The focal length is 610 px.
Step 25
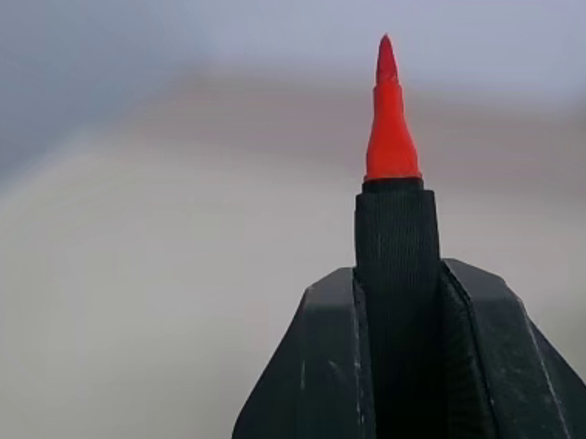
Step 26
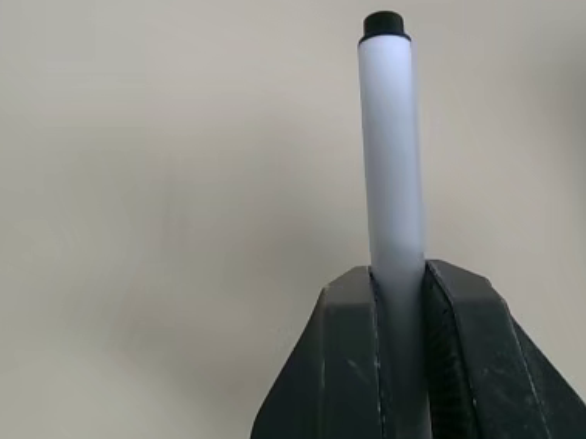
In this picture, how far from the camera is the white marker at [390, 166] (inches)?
3.6 in
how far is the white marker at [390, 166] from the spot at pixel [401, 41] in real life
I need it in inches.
0.7 in
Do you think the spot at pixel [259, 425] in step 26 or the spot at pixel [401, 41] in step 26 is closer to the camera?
The spot at pixel [259, 425] in step 26
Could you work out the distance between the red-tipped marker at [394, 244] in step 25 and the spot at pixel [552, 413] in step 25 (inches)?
1.4 in
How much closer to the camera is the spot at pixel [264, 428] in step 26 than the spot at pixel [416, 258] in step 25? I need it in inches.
1.0 in
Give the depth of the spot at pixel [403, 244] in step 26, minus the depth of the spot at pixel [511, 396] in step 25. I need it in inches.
1.1 in
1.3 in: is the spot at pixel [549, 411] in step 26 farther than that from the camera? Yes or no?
Yes
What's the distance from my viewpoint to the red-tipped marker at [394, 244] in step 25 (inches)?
3.6 in
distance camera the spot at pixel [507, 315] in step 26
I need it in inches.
2.8 in
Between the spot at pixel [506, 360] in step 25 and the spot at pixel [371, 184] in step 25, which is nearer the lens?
The spot at pixel [506, 360] in step 25
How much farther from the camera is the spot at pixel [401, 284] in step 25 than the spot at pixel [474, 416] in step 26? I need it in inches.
1.1 in
